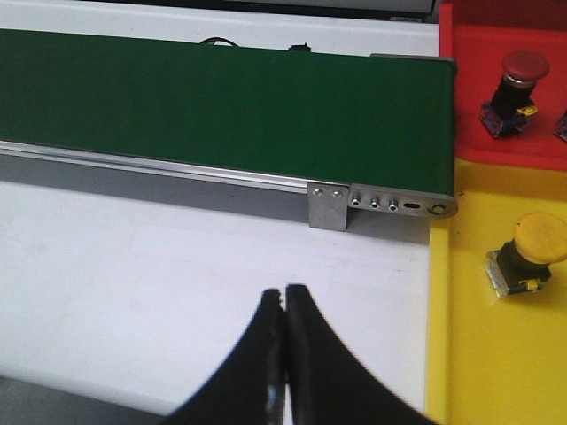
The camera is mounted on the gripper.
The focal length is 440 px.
the yellow tray at pixel (497,350) relative to gripper: right: 6.2 inches, down: 5.8 inches and forward: 6.8 inches
the yellow button at pixel (540,234) L/R of the gripper: right
in-plane offset from the gripper axis to the red button at pixel (524,65): right: 8.1 inches and up: 1.9 inches
the yellow button at pixel (540,234) offset from the gripper tips along pointing direction: 6.8 inches
fingers to the red button at pixel (524,65) forward along the tool axis: 11.9 inches
